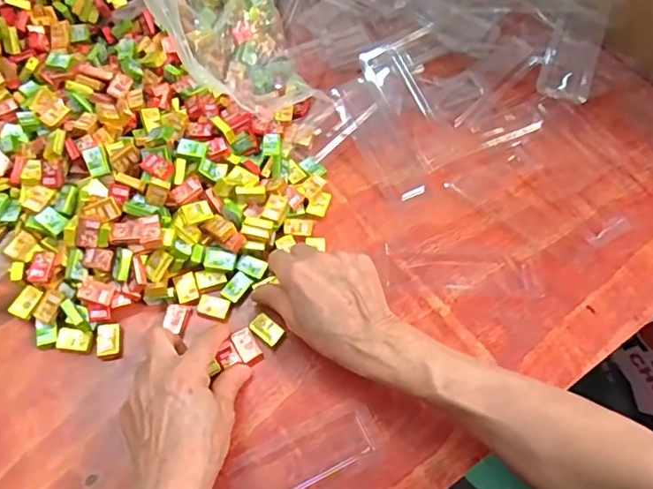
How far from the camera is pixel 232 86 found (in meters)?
0.523

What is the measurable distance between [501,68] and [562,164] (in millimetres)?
122

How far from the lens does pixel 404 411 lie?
0.395 meters

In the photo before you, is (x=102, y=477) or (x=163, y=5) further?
(x=163, y=5)

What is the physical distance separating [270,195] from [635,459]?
1.048 ft

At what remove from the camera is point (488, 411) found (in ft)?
1.096

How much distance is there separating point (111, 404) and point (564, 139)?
481mm

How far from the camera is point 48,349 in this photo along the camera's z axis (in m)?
0.404

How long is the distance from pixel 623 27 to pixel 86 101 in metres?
0.559

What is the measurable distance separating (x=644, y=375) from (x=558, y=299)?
2.320 ft

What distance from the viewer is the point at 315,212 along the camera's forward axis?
18.64 inches

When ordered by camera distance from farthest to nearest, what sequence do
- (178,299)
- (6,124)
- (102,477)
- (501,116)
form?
1. (501,116)
2. (6,124)
3. (178,299)
4. (102,477)

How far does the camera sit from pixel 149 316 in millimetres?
422

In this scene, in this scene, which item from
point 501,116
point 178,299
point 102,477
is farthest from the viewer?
point 501,116

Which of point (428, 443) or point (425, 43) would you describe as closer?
point (428, 443)

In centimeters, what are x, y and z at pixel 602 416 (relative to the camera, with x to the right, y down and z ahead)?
(16.8, 10.5, 32.3)

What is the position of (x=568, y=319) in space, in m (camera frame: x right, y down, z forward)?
(0.201, 0.062, 0.440)

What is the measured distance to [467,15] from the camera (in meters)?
0.520

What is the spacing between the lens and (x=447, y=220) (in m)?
0.482

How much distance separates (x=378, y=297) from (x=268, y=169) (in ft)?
0.566

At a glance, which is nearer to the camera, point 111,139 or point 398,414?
point 398,414

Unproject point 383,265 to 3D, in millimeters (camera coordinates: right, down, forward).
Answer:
(49, 18, 455)

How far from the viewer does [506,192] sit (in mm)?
499
